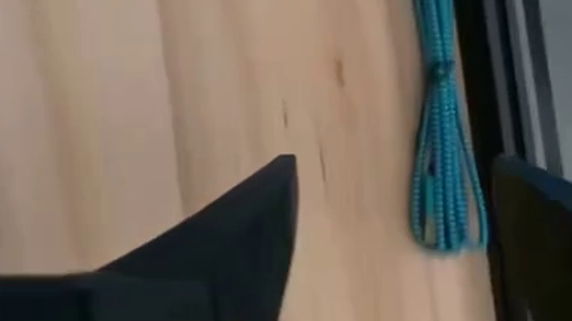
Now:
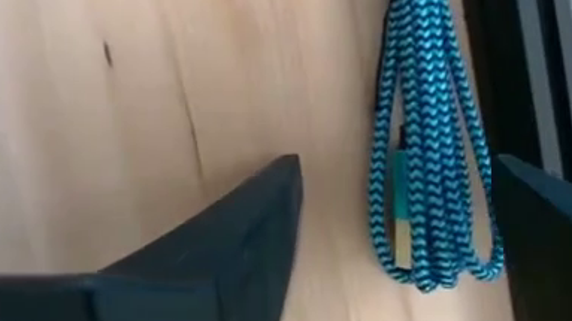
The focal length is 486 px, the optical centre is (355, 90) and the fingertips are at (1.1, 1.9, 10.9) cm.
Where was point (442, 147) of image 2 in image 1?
[454, 175]
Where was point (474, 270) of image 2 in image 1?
[469, 247]
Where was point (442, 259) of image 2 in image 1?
[452, 238]
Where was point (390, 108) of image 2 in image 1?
[425, 152]
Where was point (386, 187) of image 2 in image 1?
[421, 197]
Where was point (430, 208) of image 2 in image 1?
[447, 209]
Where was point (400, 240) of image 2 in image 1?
[428, 227]
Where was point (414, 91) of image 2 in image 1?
[439, 144]
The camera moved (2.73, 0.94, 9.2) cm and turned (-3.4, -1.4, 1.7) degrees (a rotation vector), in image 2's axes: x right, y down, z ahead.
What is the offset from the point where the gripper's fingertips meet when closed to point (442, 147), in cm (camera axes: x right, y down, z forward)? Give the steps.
Same point in image 1: (454, 175)
Lens distortion: small
With the camera's turn undone = (454, 175) rotated by (3.4, 1.4, -1.7) degrees = (468, 143)
Parallax in x = 468 - 442 = 26 px
Pixels from centre = 468 - 355 = 113 px
Depth = (focal length × move right - pixels from centre × move ahead) / parallax = (486 × 2.73 - 113 × 9.2) / 26 = (1326.78 - 1039.6) / 26 = 287.18 / 26 = 11.0 cm
Right of the camera = (x - centre x) × depth / focal length = (442 - 355) × 11.0 / 486 = 2.0 cm
Down from the camera = (y - centre y) × depth / focal length = (147 - 90) × 11.0 / 486 = 1.3 cm
Offset = (right, down, depth) - fingertips = (2.0, 1.3, 11.0) - (1.1, 1.9, 10.9) = (0.9, -0.6, 0.1) cm
Is that point where the fingertips would close? yes
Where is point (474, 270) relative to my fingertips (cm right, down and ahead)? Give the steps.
Same point in image 1: (469, 247)
Lens distortion: small
With the camera's turn undone = (469, 247) rotated by (3.4, 1.4, -1.7) degrees = (484, 213)
Parallax in y = 213 - 270 = -57 px
Pixels from centre = 213 - 90 = 123 px
Depth = (focal length × move down - pixels from centre × move ahead) / parallax = (486 × 0.94 - 123 × 9.2) / (-57) = (456.84 - 1131.6) / (-57) = -674.76 / (-57) = 11.8 cm
Right of the camera = (x - centre x) × depth / focal length = (474 - 355) × 11.8 / 486 = 2.9 cm
Down from the camera = (y - centre y) × depth / focal length = (270 - 90) × 11.8 / 486 = 4.4 cm
Offset = (right, down, depth) - fingertips = (2.9, 4.4, 11.8) - (1.1, 1.9, 10.9) = (1.8, 2.5, 0.9) cm
Is that point where the fingertips would close? no
